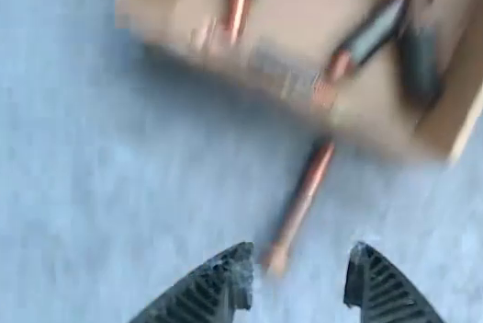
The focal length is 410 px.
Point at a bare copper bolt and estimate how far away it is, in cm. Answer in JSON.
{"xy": [277, 260], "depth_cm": 19.8}
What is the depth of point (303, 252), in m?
0.212
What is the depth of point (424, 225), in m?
0.219
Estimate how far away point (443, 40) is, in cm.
22.2
